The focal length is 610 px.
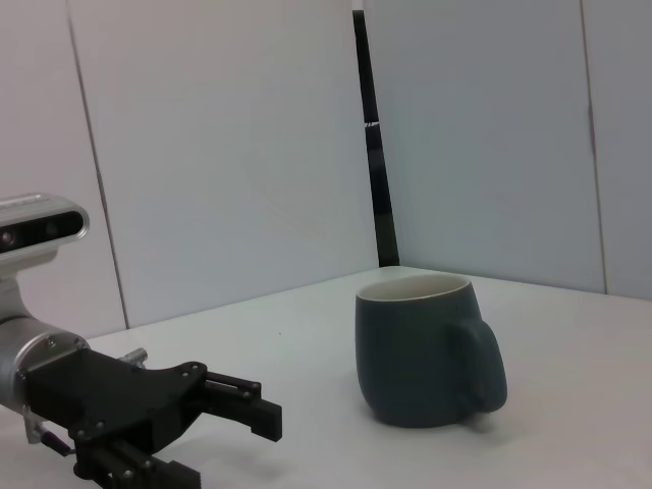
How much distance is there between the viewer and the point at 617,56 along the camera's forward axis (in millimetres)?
606

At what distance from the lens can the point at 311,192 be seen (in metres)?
0.94

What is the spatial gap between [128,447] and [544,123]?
0.57 meters

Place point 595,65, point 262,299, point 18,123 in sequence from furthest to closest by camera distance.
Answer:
1. point 262,299
2. point 18,123
3. point 595,65

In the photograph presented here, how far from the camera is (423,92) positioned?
0.88 m

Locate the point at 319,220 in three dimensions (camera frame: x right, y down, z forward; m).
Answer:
(-0.021, -0.039, 0.949)

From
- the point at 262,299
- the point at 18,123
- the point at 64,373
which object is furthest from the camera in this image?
the point at 262,299

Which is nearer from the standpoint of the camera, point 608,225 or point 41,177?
point 608,225

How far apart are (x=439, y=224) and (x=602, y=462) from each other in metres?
0.58

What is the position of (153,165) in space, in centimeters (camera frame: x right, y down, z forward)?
(-23.6, -10.6, 81.6)

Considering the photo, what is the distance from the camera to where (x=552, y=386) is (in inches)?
17.76

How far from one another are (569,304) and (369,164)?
16.98 inches

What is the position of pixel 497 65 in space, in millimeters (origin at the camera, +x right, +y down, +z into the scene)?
(198, -216, 746)

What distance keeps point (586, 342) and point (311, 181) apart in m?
0.51

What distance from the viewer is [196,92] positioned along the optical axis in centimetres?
83.8

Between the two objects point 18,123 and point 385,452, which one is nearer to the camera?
point 385,452

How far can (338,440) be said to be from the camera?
410 mm

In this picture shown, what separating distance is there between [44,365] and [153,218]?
1.526 ft

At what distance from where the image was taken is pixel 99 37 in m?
0.77

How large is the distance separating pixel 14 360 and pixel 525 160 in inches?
22.92

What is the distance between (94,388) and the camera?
353 mm

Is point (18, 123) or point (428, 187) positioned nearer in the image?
point (18, 123)

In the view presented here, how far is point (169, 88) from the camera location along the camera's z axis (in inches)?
32.26
